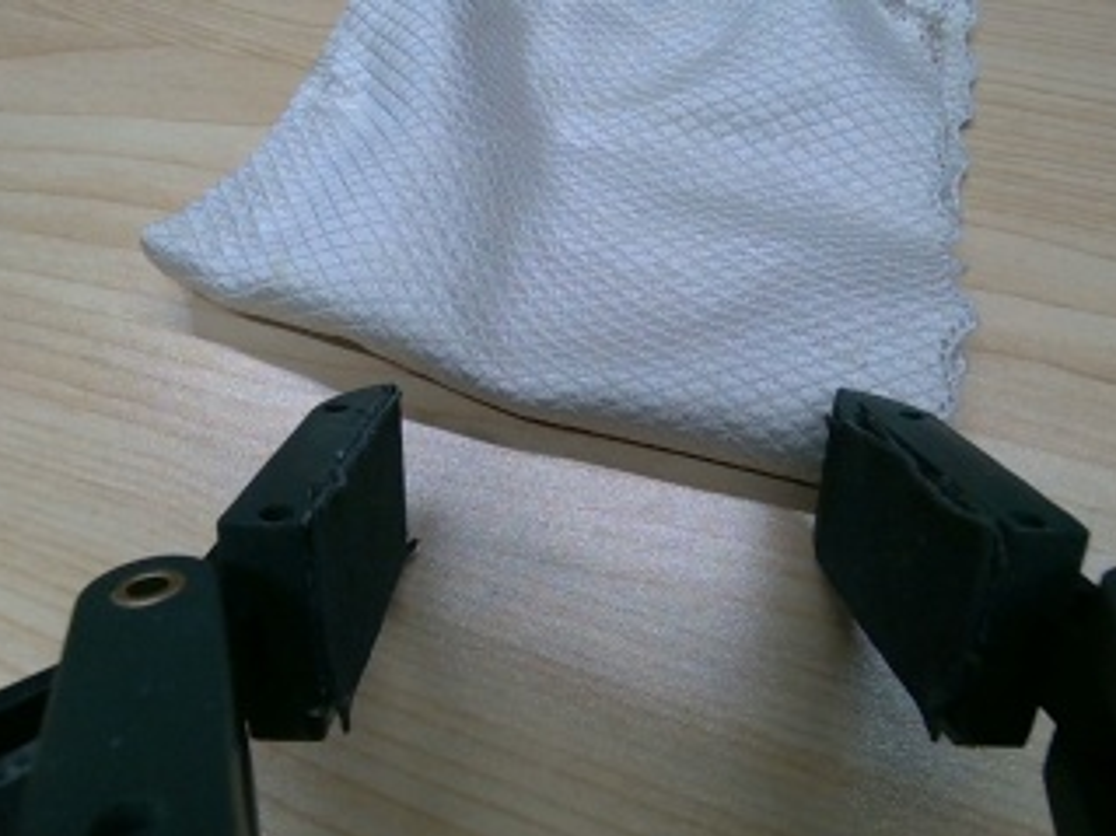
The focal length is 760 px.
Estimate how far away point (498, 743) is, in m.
0.094
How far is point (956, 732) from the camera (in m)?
0.068
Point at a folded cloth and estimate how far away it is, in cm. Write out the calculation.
Location: (617, 211)
Edge pixels: (145, 241), (956, 241)
Size in pixels = 956 - 145 = 811 px
Physical size ≈ 13.4 cm
Distance = focal length · physical size / size in pixels = 760 · 13.4 / 811 = 12.6 cm
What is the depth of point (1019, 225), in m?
0.137
